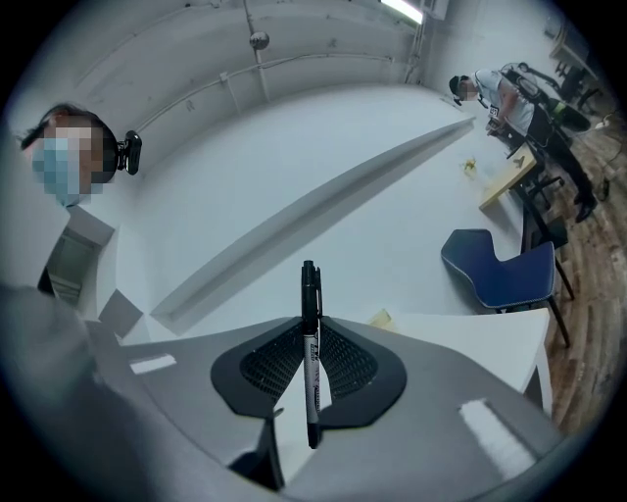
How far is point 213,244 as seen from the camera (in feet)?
2.044

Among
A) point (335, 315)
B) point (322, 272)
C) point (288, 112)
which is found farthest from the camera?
point (288, 112)

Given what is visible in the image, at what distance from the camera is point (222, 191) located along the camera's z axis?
744mm

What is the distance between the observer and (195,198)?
74.0 cm

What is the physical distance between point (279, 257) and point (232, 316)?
1.314 ft

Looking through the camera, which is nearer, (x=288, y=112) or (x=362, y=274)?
(x=362, y=274)

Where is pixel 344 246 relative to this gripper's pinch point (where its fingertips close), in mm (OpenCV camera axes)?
(166, -54, 673)

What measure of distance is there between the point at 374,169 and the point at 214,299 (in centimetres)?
130.7

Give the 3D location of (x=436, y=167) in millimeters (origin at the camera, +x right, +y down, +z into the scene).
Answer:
(1101, -720, 1016)

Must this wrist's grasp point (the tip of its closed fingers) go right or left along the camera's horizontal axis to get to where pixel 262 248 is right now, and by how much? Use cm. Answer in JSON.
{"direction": "left", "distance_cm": 28.5}

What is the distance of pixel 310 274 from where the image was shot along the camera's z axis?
11.4cm

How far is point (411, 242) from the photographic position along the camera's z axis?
30.14 inches

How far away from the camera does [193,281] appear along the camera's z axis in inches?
24.36

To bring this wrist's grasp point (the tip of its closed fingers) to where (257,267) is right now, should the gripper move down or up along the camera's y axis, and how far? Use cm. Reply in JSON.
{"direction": "down", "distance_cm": 5.7}

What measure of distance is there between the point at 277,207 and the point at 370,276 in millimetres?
569

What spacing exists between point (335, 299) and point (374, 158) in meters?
0.870

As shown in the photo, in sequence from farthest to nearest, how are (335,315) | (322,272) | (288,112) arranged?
(288,112), (322,272), (335,315)

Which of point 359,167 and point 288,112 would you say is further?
point 288,112

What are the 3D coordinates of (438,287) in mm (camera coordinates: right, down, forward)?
(683, 226, 661)

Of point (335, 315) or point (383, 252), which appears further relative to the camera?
point (383, 252)

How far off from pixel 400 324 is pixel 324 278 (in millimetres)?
415

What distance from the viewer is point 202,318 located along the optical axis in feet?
2.181

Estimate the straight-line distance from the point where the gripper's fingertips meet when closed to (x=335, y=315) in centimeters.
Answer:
61.2

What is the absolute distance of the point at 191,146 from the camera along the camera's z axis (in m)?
1.008

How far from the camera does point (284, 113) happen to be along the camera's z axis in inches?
43.20

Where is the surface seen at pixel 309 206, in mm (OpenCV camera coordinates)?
(-31, -226, 809)

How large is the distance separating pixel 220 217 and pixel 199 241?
0.543 feet
